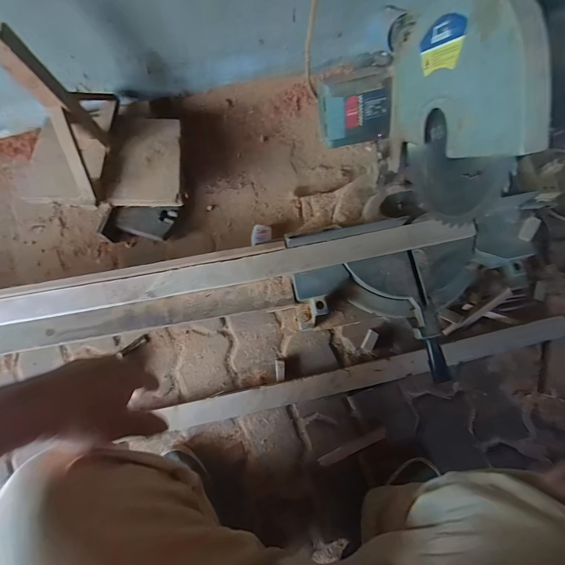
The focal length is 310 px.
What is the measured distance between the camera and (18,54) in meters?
0.457

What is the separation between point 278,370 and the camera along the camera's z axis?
63.2cm

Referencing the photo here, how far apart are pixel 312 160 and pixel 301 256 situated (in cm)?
31.7

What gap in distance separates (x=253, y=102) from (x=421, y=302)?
0.598 meters

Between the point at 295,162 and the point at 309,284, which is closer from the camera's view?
the point at 309,284

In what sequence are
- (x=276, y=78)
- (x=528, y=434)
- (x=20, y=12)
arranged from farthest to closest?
(x=276, y=78), (x=528, y=434), (x=20, y=12)

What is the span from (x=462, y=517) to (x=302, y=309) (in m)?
0.380

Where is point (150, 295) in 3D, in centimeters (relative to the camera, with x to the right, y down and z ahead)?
(-23.8, 2.3, 55.9)

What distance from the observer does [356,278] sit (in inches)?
22.81

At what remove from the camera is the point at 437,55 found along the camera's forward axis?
1.177 feet

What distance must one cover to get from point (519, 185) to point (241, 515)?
34.75 inches

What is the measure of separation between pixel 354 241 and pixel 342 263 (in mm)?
45

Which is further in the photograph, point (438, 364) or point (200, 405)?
point (200, 405)

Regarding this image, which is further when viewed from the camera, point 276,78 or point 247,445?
point 276,78

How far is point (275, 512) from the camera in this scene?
59.6cm

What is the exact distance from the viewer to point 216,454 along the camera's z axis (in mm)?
611

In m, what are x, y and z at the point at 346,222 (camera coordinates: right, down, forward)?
(0.119, -0.111, 0.582)

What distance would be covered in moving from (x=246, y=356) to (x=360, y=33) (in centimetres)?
68.9

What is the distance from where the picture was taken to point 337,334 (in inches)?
26.15

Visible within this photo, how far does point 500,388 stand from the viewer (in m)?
0.631

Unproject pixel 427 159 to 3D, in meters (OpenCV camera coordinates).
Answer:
(0.208, -0.176, 0.444)

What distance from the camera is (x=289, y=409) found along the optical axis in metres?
0.632

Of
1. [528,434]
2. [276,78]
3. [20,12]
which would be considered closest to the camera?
[20,12]
